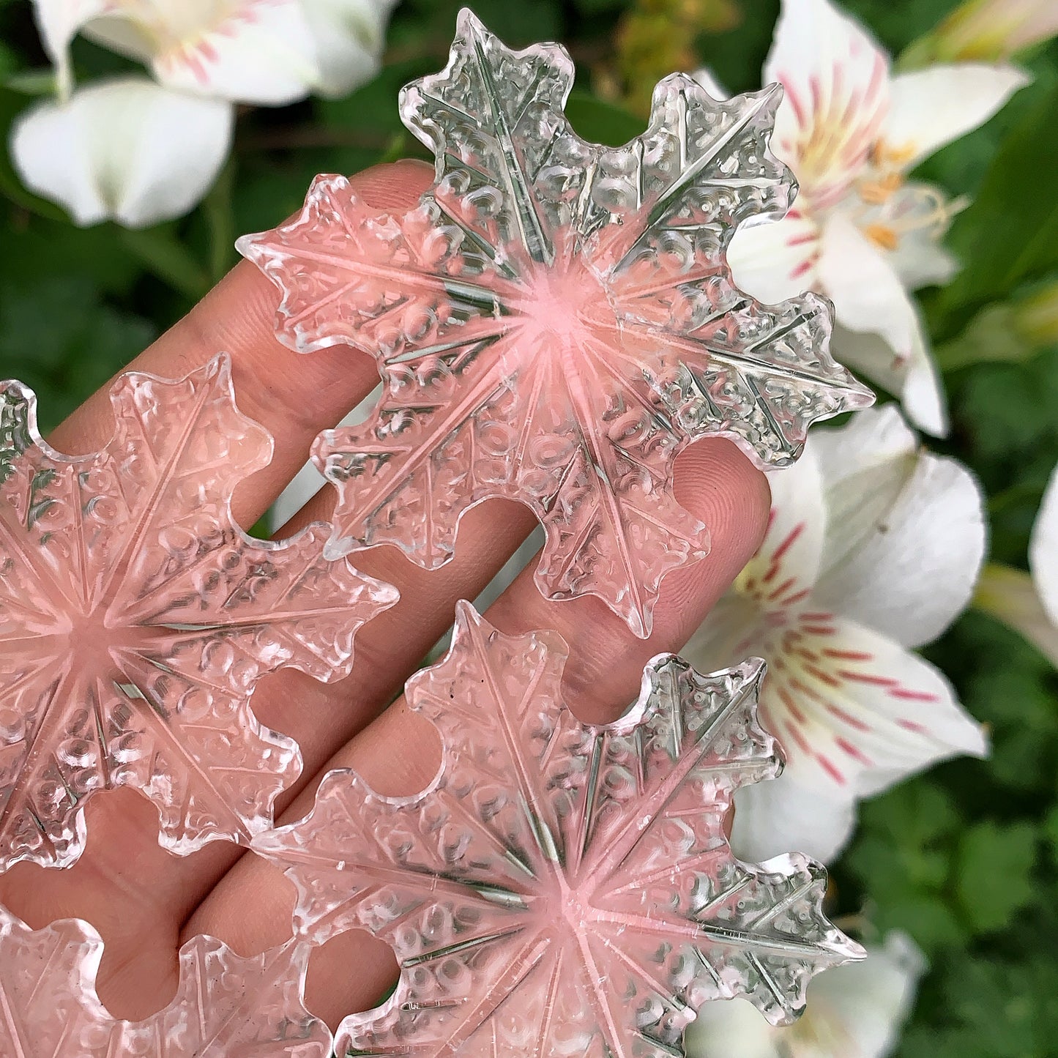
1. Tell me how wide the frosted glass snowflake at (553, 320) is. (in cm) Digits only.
6.7
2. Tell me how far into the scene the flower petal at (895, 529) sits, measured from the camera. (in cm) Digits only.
20.7
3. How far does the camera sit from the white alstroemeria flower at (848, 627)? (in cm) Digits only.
20.9
